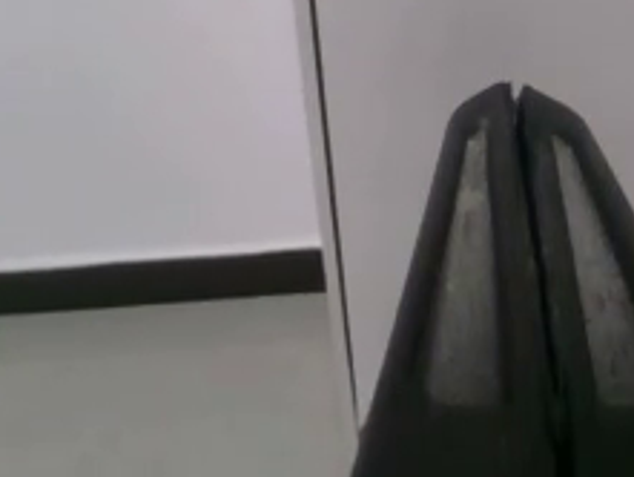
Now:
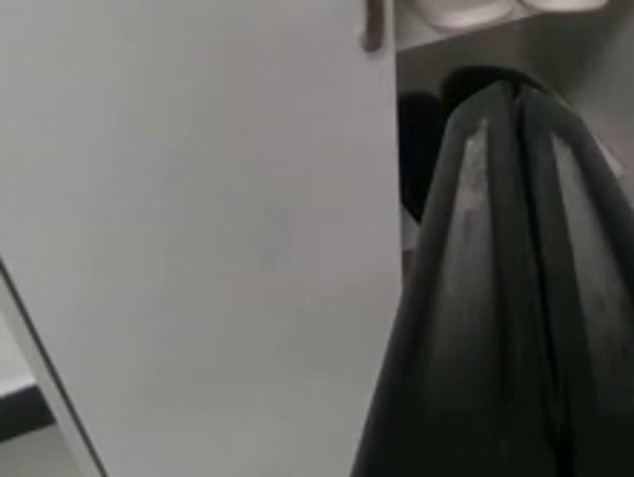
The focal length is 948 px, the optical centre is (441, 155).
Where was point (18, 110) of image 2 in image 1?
out of view
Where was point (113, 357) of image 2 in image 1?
[392, 206]
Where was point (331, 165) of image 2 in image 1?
out of view
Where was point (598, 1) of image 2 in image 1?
out of view
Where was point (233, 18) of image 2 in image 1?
out of view
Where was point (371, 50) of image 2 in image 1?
out of view
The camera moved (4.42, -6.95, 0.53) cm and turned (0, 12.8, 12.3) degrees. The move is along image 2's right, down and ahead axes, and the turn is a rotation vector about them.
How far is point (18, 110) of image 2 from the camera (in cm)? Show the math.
Same point in image 1: out of view, so can't triangulate
Estimated depth ≈ 43.4 cm
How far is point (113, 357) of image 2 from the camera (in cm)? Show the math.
Same point in image 1: (392, 206)
Lens distortion: small
Without the rotation = (392, 206) rotated by (0, -12.8, -12.3) degrees = (188, 241)
Disparity in y = 241 - 357 = -116 px
Pixels from centre = 241 - 155 = 86 px
Depth = (focal length * move down - pixels from centre * move ahead) / disparity = (948 * (-6.95) - 86 * 0.53) / (-116) = (-6588.6 - 45.58) / (-116) = -6634.18 / (-116) = 57.2 cm
